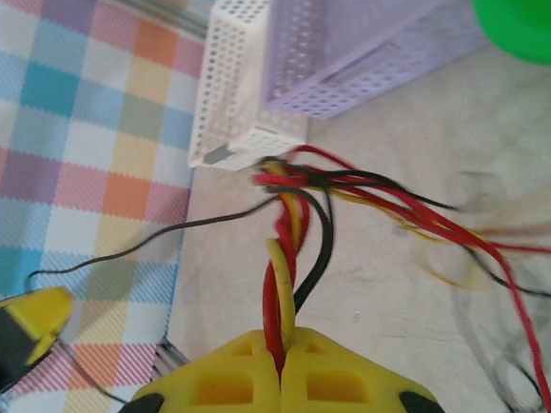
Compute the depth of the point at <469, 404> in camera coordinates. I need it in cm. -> 25.5 centimetres
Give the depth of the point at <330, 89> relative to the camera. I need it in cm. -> 36.9 centimetres
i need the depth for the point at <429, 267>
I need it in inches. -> 11.9 inches
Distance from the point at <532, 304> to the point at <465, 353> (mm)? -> 58 millimetres
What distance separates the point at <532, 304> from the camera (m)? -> 0.236 metres
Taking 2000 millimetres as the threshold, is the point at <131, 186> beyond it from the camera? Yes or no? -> No
